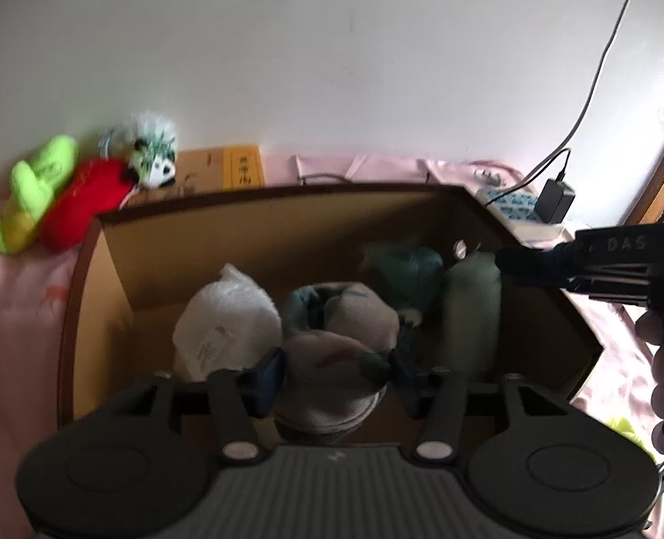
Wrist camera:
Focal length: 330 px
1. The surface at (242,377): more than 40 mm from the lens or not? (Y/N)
Y
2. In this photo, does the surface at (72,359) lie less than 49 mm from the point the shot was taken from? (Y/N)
N
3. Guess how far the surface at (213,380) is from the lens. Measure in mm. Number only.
89
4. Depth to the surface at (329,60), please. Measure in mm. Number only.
402
